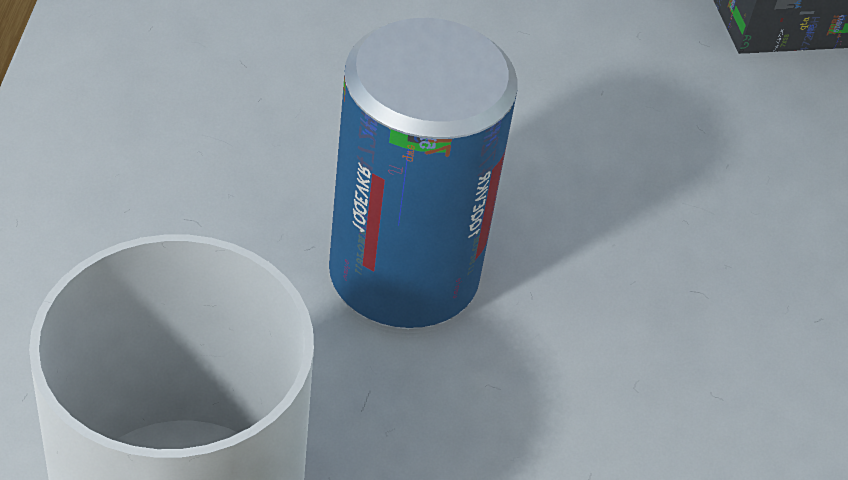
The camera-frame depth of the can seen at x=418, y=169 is 567 millimeters.
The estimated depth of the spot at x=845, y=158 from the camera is 741 millimeters.
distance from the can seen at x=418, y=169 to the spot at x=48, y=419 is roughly 169 millimeters
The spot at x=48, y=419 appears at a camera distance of 477 millimeters.
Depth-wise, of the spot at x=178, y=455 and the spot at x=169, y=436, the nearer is the spot at x=178, y=455.
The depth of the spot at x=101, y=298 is 523 millimeters.
